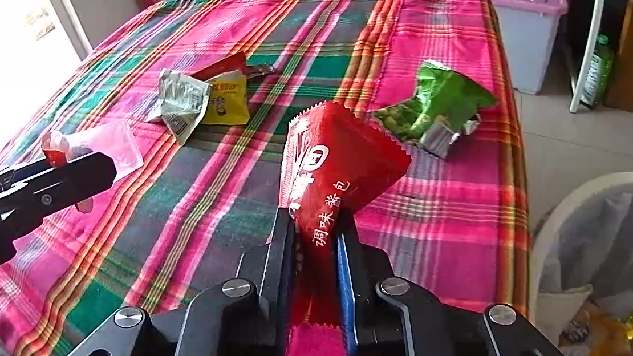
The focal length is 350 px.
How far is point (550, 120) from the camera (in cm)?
86.7
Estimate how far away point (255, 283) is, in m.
0.083
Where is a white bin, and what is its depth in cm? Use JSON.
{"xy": [529, 0], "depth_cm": 76.0}
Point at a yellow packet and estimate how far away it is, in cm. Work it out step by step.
Pixel: (228, 108)
Edges: (225, 72), (225, 125)
Size in the image = 125 - 72 = 53 px
Real size: about 4.5 cm
Distance = focal length * real size / size in the image = 350 * 4.5 / 53 = 29.7 cm
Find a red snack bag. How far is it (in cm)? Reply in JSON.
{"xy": [339, 162], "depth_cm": 12.4}
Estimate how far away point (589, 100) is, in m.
0.826
